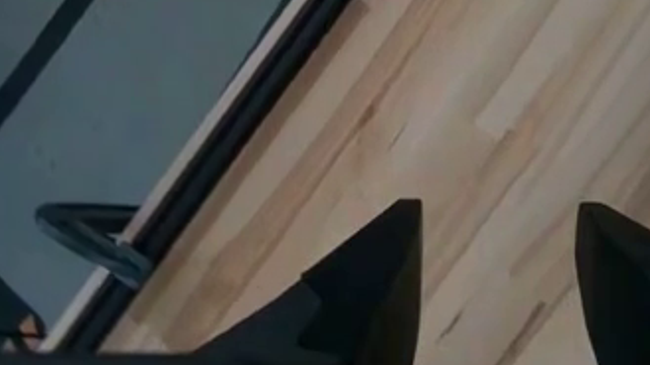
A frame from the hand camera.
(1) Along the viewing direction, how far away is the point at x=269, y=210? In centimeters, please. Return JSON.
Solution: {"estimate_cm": 48.9}
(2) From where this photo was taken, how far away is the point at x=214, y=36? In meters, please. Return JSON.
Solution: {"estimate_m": 1.548}
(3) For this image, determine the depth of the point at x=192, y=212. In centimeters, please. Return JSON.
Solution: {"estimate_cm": 51.1}
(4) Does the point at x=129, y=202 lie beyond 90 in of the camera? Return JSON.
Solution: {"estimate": false}
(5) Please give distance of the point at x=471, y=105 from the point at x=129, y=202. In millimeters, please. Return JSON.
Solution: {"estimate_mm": 1274}
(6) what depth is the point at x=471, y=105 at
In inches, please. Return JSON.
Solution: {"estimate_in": 17.2}
